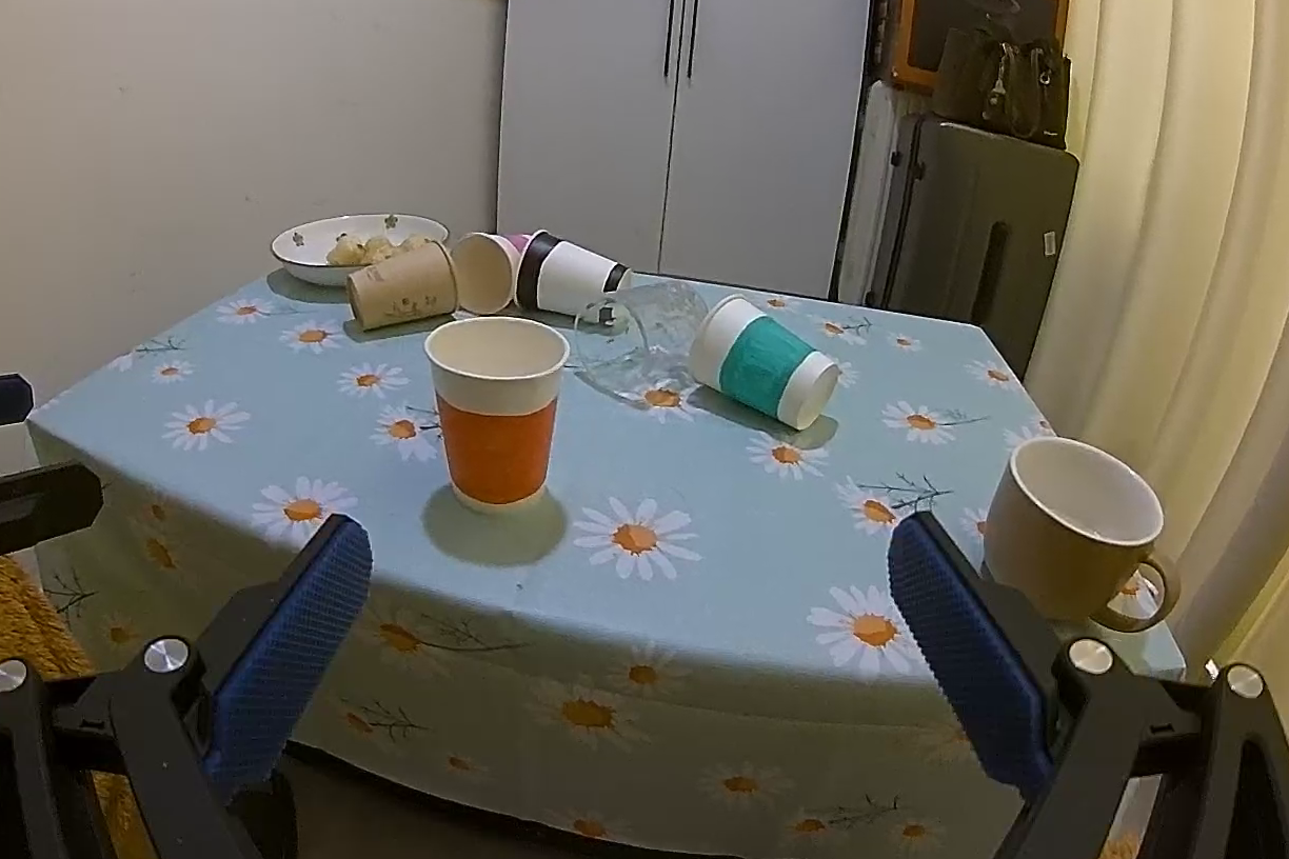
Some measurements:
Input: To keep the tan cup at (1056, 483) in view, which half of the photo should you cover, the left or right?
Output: Left
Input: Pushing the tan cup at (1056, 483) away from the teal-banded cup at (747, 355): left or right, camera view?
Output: Right
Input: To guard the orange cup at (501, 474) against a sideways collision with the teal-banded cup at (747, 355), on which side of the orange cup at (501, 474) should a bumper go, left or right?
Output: Right
